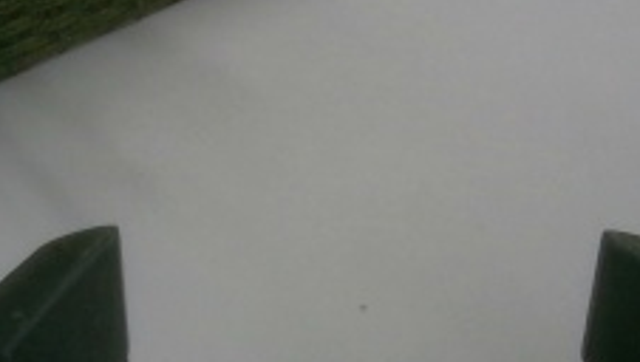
**In this photo, does pixel (7, 335) lie less than 0.03 metres from the point the shot was taken from? Answer yes or no.**
no

**whats closer to the camera pixel (213, 4) or pixel (233, 176)**
pixel (233, 176)

**How far does the camera sit from pixel (310, 270)?**
0.235 metres

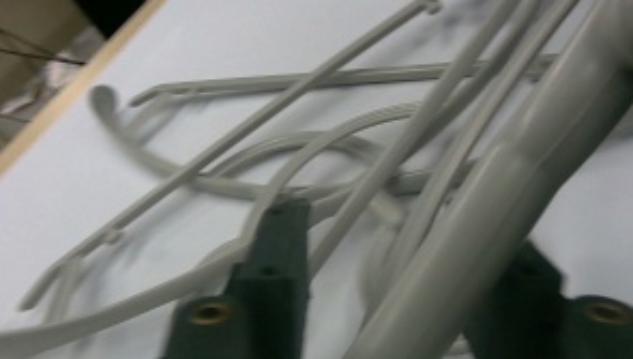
**In this photo, does pixel (273, 78) lie less than 0.73 metres from the point the shot was taken from? Answer yes or no.**
yes

**whats closer to the camera pixel (131, 102) or pixel (601, 332)**
pixel (601, 332)

**How far does the camera sit from pixel (595, 33)?**
0.069 metres

